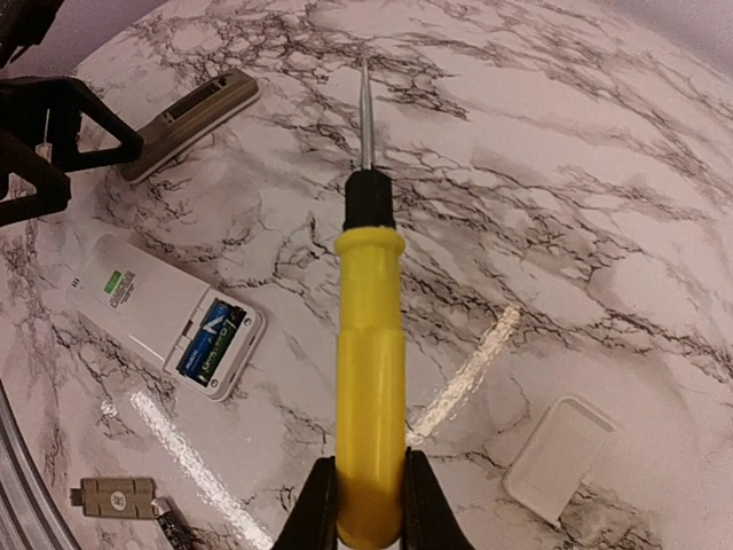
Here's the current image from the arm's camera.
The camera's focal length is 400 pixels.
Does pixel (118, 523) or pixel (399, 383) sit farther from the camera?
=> pixel (118, 523)
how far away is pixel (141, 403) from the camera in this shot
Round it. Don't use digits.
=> nineteen centimetres
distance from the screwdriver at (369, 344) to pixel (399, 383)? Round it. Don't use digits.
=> one centimetre
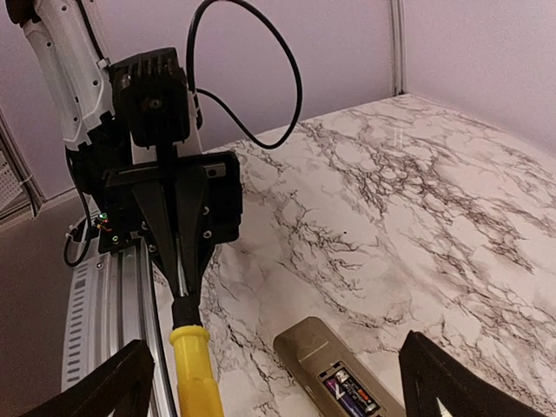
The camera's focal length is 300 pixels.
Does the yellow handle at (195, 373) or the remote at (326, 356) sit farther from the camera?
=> the remote
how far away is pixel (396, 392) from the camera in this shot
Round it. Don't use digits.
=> nineteen centimetres
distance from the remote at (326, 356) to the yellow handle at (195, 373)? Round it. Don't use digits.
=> fourteen centimetres
